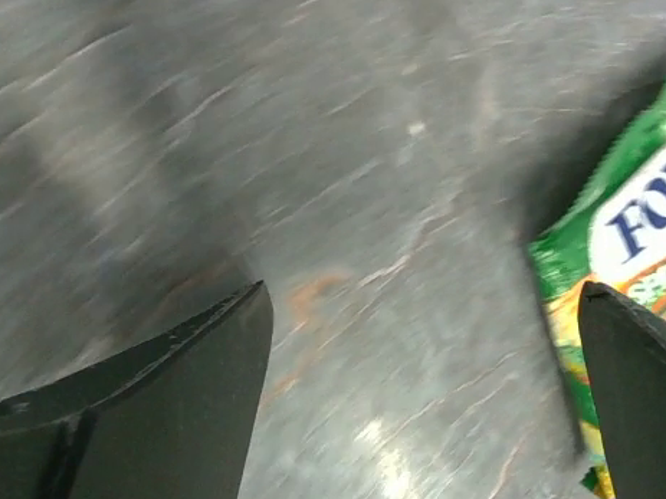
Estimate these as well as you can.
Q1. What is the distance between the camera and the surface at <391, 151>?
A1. About 16.8 cm.

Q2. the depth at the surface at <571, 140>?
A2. About 21.2 cm.

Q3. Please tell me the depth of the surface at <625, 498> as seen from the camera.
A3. About 11.1 cm.

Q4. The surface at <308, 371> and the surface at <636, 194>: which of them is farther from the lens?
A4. The surface at <636, 194>.

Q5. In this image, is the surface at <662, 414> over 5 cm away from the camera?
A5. Yes.

